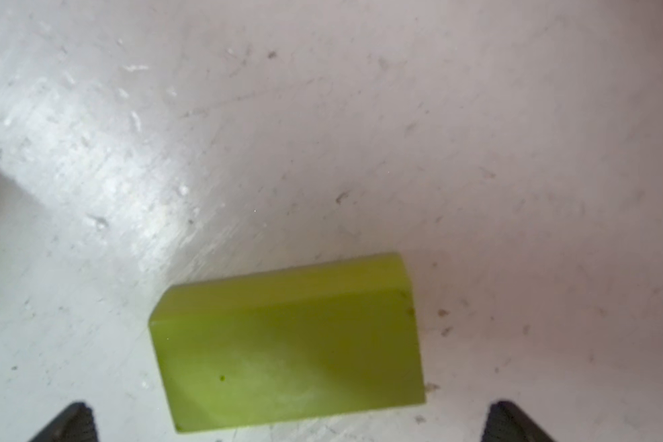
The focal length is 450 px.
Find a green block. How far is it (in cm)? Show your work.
Location: (297, 342)
Endpoints: (158, 363), (416, 327)
Apparent size = sqrt((416 - 158)^2 + (363 - 327)^2) = 260 px
Real size ≈ 6.0 cm
Distance from the camera = focal length * real size / apparent size = 450 * 6.0 / 260 = 10.4 cm
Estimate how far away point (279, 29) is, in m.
0.099
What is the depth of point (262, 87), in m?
0.103
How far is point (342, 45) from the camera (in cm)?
10.0
